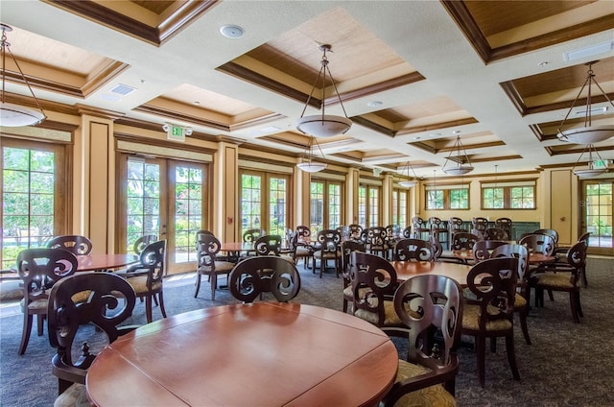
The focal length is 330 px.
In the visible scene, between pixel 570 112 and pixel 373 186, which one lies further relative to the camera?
pixel 373 186

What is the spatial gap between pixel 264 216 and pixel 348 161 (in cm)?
305

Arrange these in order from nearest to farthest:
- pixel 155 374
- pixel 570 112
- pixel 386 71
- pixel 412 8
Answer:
pixel 155 374 → pixel 412 8 → pixel 386 71 → pixel 570 112

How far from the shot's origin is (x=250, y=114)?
17.9 ft

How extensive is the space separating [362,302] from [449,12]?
220 cm

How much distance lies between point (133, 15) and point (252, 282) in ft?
7.59

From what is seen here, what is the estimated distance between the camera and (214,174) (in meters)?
6.42

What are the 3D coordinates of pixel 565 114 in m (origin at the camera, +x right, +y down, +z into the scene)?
(3.58, -1.23, 4.56)

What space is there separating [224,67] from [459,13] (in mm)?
2118

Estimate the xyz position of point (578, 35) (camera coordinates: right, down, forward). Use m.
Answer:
(2.14, -1.33, 2.60)

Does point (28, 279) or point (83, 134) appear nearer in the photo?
point (28, 279)

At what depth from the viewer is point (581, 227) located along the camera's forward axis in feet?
30.9

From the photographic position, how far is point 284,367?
1175mm

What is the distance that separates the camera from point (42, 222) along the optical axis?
175 inches

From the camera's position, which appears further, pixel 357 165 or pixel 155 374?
pixel 357 165

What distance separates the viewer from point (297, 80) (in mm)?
4051

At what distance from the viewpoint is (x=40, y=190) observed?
4445mm

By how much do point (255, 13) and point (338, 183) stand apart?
7.47m

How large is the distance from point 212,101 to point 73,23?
2.60m

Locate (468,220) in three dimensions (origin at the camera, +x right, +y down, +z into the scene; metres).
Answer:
(5.99, 0.62, 12.19)

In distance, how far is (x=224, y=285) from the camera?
523cm

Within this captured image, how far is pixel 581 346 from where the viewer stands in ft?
9.96

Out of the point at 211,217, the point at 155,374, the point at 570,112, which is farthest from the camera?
the point at 211,217
